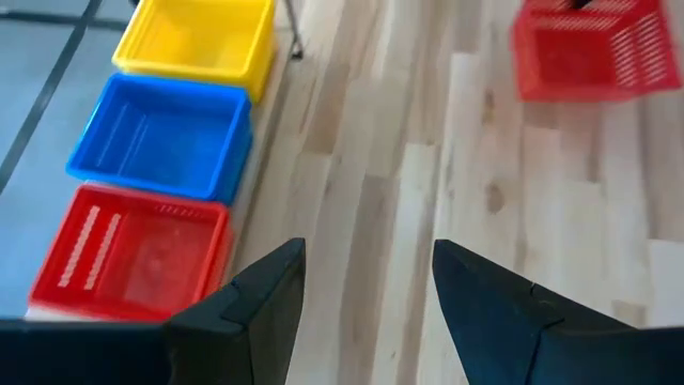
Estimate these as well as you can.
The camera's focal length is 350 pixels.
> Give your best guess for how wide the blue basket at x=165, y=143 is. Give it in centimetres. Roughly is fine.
Just about 16 centimetres.
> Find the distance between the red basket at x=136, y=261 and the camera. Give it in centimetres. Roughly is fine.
It's roughly 37 centimetres from the lens.
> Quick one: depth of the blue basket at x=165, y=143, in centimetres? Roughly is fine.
Its depth is about 40 centimetres.
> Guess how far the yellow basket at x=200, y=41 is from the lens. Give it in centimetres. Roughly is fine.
It's about 44 centimetres away.
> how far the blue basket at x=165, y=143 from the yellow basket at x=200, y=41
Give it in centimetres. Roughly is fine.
That's roughly 15 centimetres.
